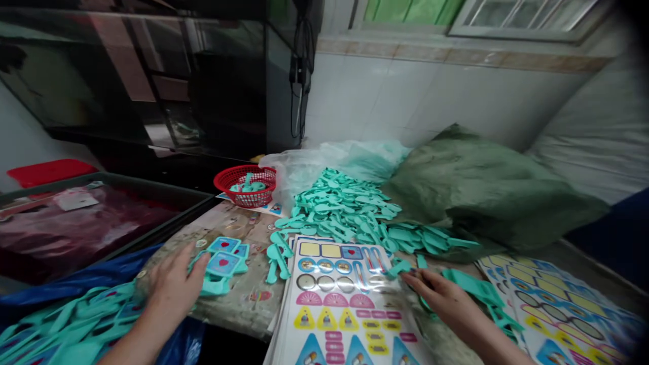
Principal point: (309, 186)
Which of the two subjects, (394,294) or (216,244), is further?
(216,244)

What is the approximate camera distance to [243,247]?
1.208ft

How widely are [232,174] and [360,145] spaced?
47.2 cm

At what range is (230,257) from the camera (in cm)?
32.3

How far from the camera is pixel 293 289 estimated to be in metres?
0.289

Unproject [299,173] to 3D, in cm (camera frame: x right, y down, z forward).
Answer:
(-2.9, -5.1, 45.5)

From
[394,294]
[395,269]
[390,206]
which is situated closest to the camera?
[394,294]

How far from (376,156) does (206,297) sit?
70.8 centimetres

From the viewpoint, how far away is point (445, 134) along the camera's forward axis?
0.871 meters

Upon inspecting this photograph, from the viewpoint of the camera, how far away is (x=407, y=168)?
2.153 feet

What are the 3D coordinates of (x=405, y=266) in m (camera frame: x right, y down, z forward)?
(0.221, 0.245, 0.366)

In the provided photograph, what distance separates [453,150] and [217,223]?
101.3 cm

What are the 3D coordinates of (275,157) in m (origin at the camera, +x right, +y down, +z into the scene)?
(-0.104, -0.115, 0.477)

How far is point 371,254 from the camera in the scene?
0.380 m

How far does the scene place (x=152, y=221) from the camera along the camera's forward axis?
0.707 meters

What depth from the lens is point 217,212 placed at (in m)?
0.484

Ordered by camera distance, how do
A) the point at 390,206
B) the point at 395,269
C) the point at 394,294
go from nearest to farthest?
1. the point at 394,294
2. the point at 395,269
3. the point at 390,206

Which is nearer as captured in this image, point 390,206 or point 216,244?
point 216,244

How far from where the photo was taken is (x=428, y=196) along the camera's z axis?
1.490 ft

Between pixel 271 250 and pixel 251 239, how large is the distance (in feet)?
0.240

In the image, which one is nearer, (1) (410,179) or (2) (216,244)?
(2) (216,244)

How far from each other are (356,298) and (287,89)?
3.244ft

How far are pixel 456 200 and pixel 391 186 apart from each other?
233mm
